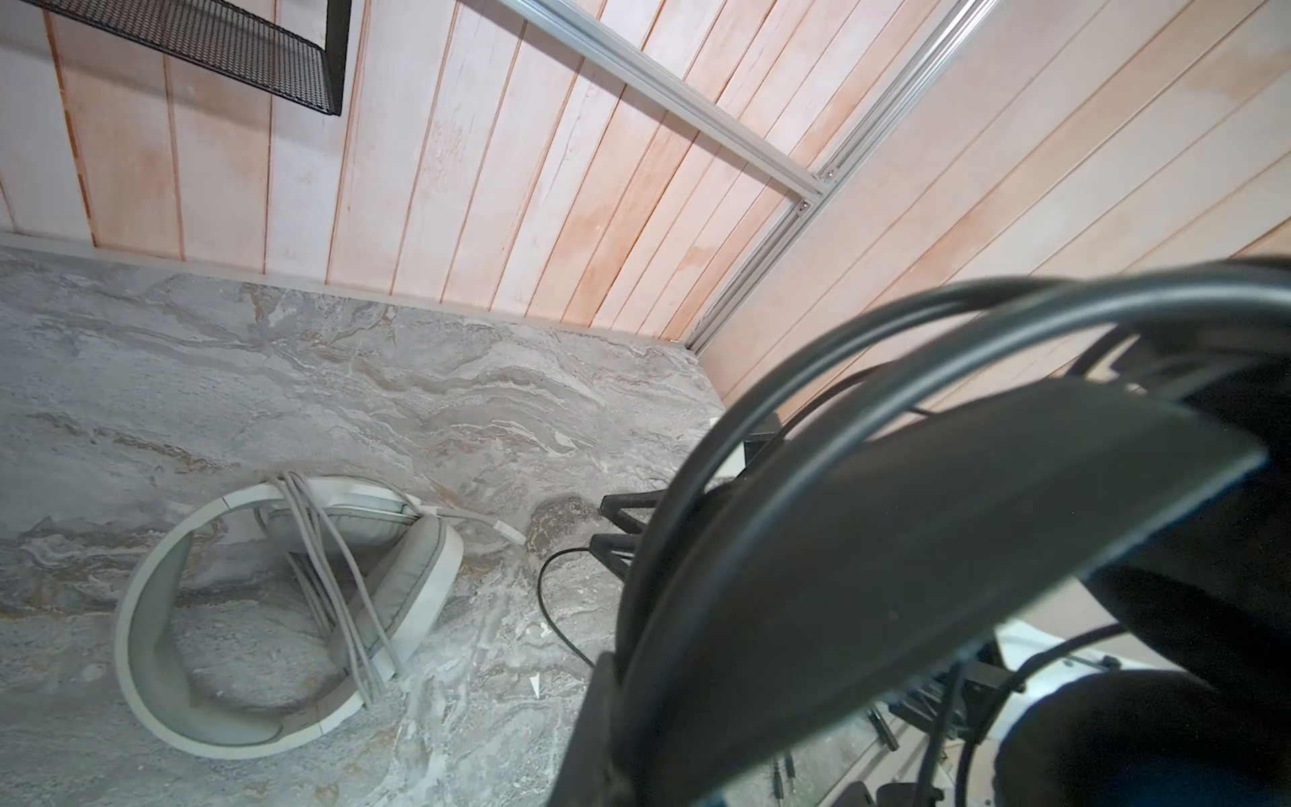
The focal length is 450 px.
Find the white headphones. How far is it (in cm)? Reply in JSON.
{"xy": [320, 514], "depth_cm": 33.5}
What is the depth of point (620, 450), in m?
0.69
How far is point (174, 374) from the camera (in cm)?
42.4
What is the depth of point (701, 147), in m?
0.69
